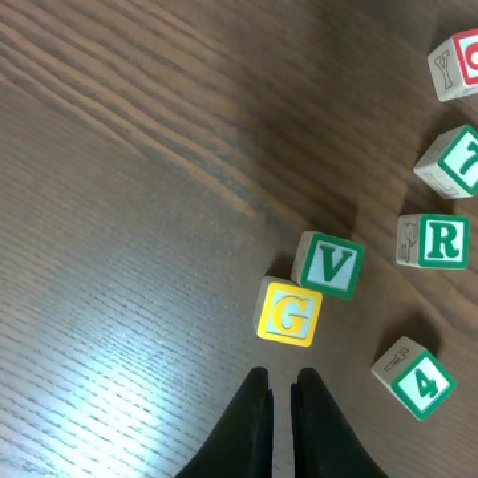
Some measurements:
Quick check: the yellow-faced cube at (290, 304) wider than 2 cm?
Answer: Yes.
